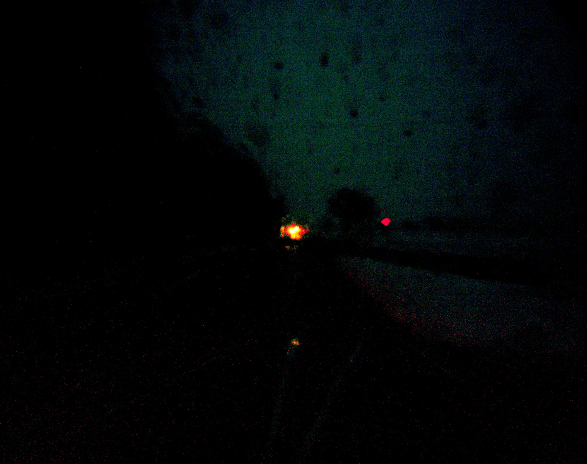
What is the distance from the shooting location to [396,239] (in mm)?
22488

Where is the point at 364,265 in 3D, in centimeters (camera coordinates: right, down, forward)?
(295, 132, 868)

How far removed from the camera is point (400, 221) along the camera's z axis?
18.4 m

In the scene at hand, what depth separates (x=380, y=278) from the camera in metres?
6.36

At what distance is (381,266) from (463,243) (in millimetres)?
11771

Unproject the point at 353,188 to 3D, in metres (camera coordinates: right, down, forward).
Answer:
(9.72, -7.55, 33.96)

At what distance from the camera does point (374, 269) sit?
7835 millimetres

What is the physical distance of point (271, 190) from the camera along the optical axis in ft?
156

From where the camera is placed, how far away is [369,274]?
274 inches

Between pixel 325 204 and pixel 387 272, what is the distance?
40340 millimetres

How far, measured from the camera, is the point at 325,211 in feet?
147

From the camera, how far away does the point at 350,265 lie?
9.02 metres

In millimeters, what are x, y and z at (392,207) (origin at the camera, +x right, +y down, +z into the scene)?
(8844, -2449, 18703)

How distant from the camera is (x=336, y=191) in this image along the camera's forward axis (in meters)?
40.1
